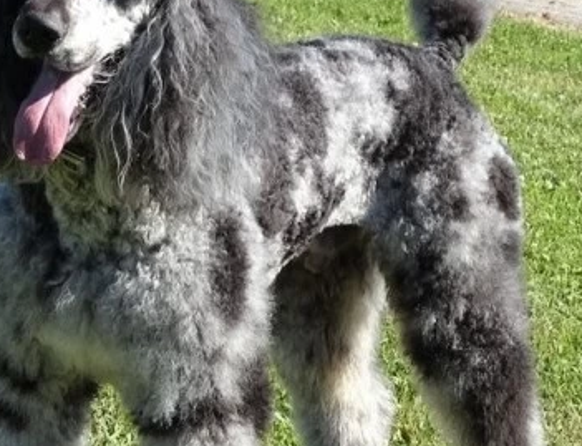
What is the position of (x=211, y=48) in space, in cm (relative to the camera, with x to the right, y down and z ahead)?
(-18, -40, 344)

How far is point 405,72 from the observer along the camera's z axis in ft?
14.5

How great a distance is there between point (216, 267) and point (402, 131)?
38.9 inches

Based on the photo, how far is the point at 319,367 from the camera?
4816mm

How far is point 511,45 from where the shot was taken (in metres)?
11.9

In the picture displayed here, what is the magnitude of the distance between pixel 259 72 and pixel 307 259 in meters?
1.09

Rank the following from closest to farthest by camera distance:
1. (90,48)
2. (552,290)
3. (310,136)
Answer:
(90,48) < (310,136) < (552,290)

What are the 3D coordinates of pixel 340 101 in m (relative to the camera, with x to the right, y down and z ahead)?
(0.14, -0.34, 4.21)

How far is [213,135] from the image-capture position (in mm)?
3463

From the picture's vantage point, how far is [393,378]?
599 centimetres

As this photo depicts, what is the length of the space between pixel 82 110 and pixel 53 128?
0.11 metres

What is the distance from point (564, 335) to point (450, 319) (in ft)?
7.20

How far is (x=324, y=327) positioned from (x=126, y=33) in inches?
65.8

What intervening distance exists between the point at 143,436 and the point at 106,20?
3.37ft

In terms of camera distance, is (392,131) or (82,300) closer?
(82,300)

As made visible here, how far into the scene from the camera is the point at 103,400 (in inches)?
213

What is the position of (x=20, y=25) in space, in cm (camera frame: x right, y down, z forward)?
(-58, -43, 319)

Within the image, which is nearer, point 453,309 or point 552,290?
point 453,309

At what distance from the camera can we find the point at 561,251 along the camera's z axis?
24.5 feet

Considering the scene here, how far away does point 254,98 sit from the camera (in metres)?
3.62

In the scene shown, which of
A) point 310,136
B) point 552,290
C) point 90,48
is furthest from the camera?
point 552,290

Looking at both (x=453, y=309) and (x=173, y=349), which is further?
(x=453, y=309)

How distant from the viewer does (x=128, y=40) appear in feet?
11.0
